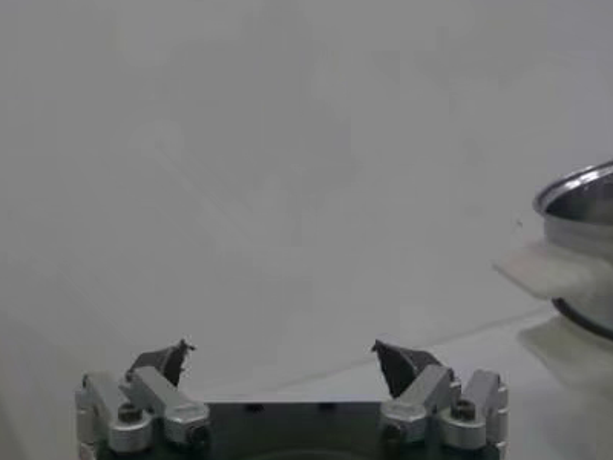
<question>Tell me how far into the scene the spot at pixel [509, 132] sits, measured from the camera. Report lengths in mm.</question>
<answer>Roughly 675 mm.</answer>
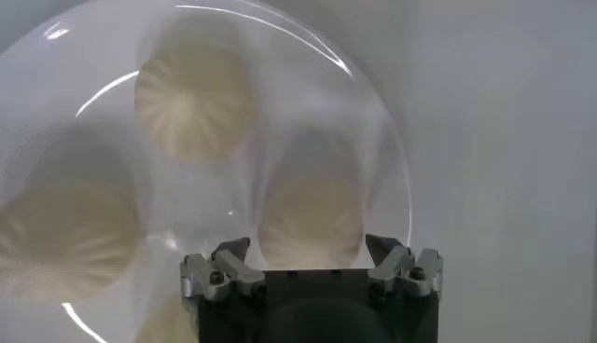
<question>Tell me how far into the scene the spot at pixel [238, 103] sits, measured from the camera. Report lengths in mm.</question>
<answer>Roughly 202 mm.</answer>
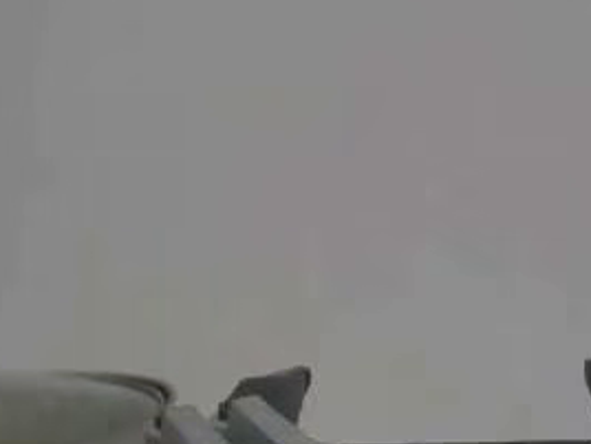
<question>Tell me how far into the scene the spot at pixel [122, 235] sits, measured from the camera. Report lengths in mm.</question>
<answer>Roughly 685 mm.</answer>
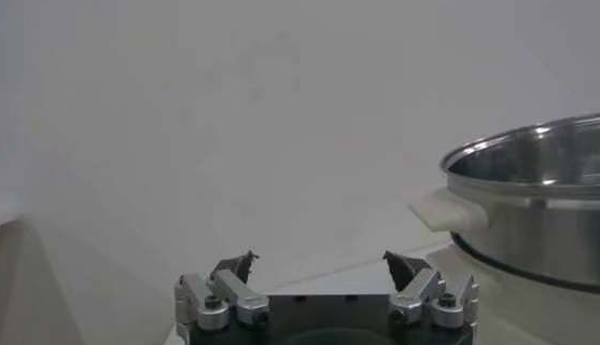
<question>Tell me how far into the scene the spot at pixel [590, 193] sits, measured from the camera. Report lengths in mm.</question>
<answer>Roughly 221 mm.</answer>
